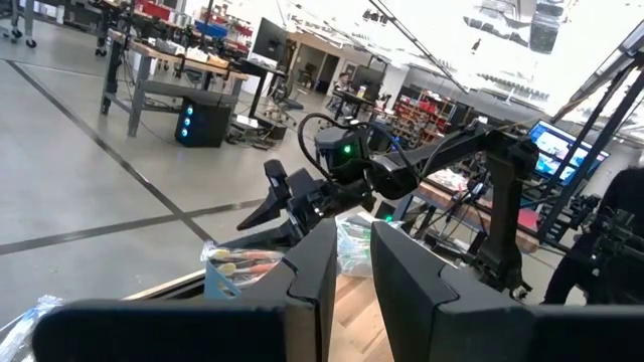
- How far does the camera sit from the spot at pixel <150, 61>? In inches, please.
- 130.4 inches
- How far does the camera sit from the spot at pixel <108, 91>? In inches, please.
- 145.3 inches
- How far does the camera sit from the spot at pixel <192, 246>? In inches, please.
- 82.5 inches
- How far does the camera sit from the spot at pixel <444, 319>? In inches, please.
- 2.1 inches
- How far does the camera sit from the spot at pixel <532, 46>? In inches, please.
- 175.2 inches
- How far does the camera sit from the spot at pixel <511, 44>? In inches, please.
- 187.7 inches
